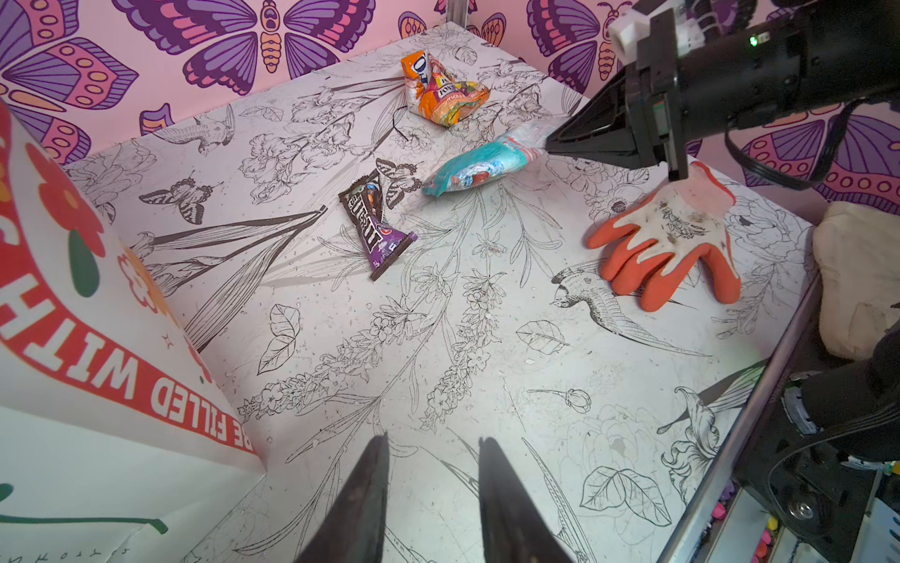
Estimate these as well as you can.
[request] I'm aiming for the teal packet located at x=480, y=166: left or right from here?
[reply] right
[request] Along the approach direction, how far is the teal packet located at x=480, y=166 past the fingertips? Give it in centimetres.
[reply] 27.1
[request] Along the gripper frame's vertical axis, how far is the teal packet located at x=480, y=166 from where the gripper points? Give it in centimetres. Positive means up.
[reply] 3.6
